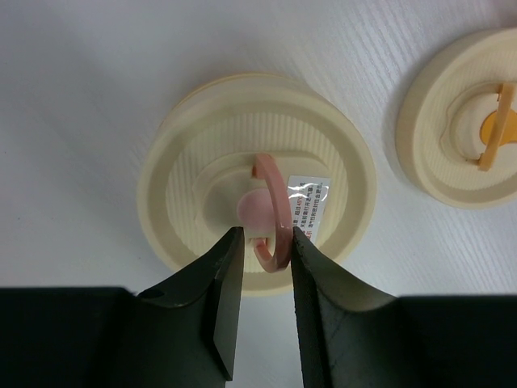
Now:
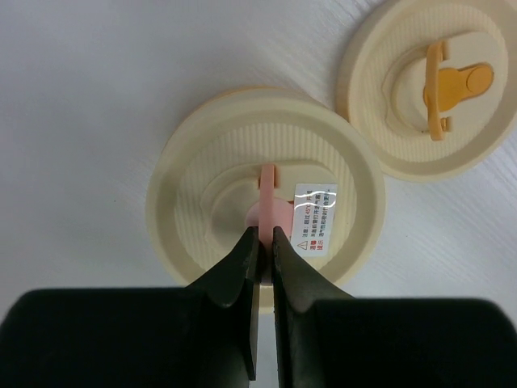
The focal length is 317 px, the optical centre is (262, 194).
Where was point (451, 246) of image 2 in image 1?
[451, 276]
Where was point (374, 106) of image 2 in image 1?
[436, 124]
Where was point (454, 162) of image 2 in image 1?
[484, 197]
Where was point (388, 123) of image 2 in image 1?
[442, 143]
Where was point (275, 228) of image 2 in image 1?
moved
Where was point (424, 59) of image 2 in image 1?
[494, 95]
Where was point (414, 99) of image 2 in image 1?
[473, 127]
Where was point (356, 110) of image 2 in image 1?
[421, 122]
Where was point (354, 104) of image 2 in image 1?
[421, 116]
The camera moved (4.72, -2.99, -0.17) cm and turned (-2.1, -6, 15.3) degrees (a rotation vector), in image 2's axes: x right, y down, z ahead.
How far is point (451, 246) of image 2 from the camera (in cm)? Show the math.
Same point in image 1: (451, 276)
Lens distortion: small
With the camera's turn undone = (451, 276) rotated by (2.1, 6, -15.3) degrees = (512, 209)
Parallax in x = 512 - 451 = 61 px
Pixels from centre = 512 - 262 = 250 px
Depth = (focal length * move right - pixels from centre * move ahead) / parallax = (317 * 4.72 - 250 * (-0.17)) / 61 = (1496.24 - (-42.5)) / 61 = 1538.74 / 61 = 25.2 cm
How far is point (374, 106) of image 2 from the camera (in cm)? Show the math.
Same point in image 1: (436, 124)
Lens distortion: small
With the camera's turn undone = (436, 124) rotated by (2.1, 6, -15.3) degrees = (455, 55)
Parallax in x = 455 - 374 = 81 px
Pixels from centre = 455 - 262 = 193 px
Depth = (focal length * move right - pixels from centre * move ahead) / parallax = (317 * 4.72 - 193 * (-0.17)) / 81 = (1496.24 - (-32.81)) / 81 = 1529.05 / 81 = 18.9 cm
